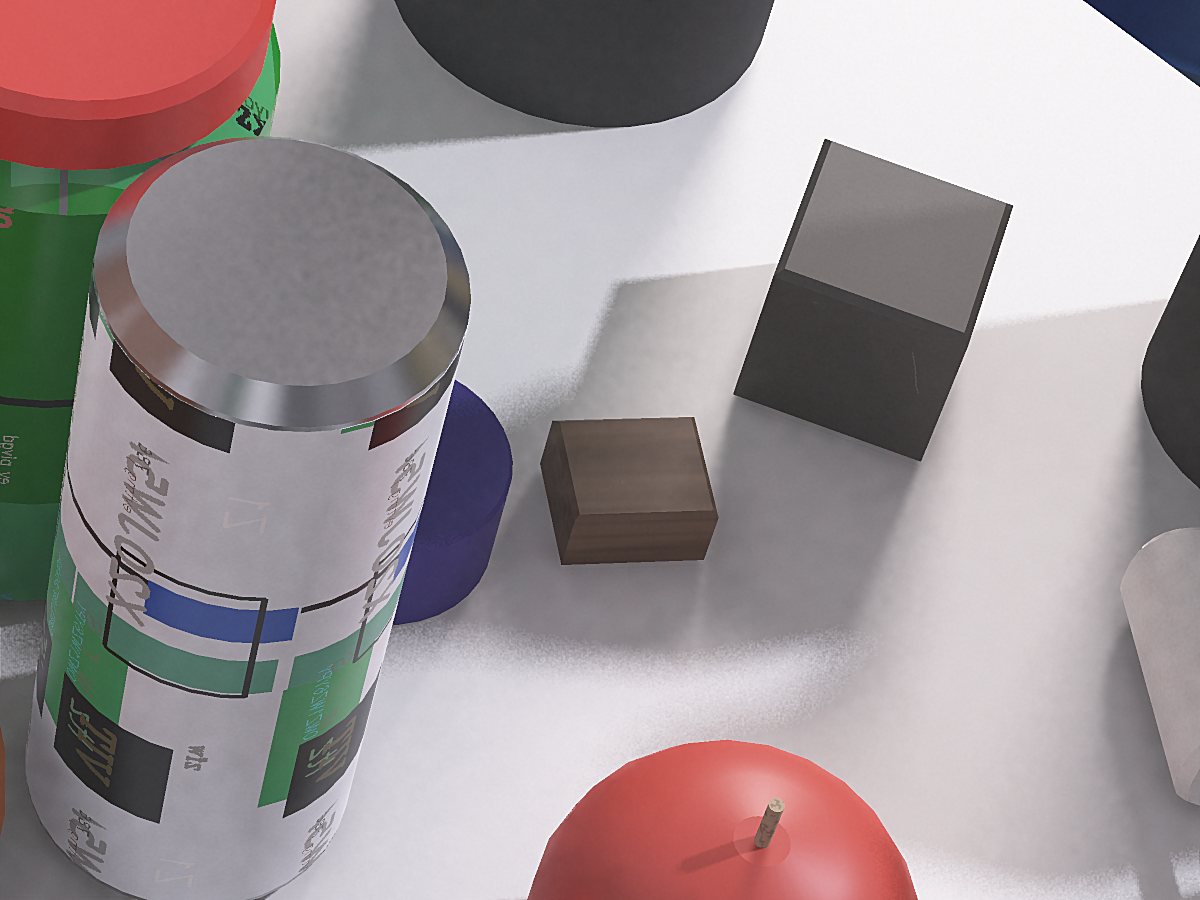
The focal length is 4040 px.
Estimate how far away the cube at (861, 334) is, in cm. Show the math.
Real size ≈ 4.9 cm
Edge pixels: (828, 428), (920, 172)
Size in pixels = sqrt((920 - 828)^2 + (428 - 172)^2) = 272 px
Depth = focal length * real size / size in pixels = 4040 * 4.9 / 272 = 72.8 cm
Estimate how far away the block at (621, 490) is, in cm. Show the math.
Real size ≈ 2.9 cm
Edge pixels: (546, 493), (710, 487)
Size in pixels = sqrt((710 - 546)^2 + (493 - 487)^2) = 164 px
Depth = focal length * real size / size in pixels = 4040 * 2.9 / 164 = 71.4 cm
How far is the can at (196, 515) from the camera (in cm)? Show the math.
Real size ≈ 5.2 cm
Edge pixels: (61, 497), (411, 545)
Size in pixels = sqrt((411 - 61)^2 + (545 - 497)^2) = 353 px
Depth = focal length * real size / size in pixels = 4040 * 5.2 / 353 = 59.5 cm
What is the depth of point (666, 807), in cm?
61.4
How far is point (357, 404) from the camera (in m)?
0.552
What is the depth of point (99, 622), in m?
0.598
